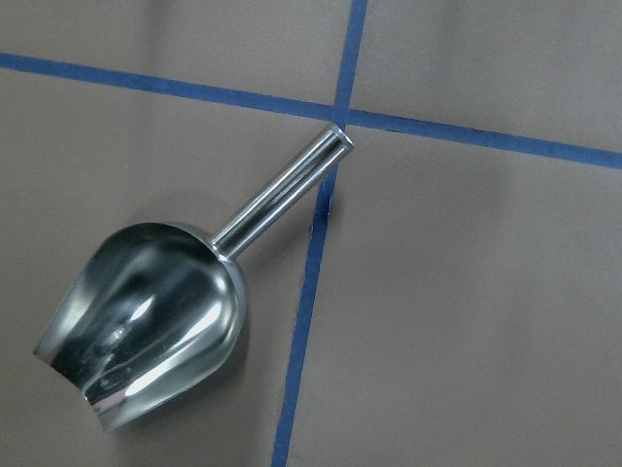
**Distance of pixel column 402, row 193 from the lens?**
The depth is 29.1cm.

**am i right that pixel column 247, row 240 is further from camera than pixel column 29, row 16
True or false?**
false

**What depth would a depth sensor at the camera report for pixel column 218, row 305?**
Estimated at 27.8cm.

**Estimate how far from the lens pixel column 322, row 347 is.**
29.5cm, roughly.

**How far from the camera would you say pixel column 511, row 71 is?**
I'd say 28.7cm.

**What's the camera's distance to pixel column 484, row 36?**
Roughly 28.7cm.

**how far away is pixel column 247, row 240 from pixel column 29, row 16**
That's roughly 21.7cm.

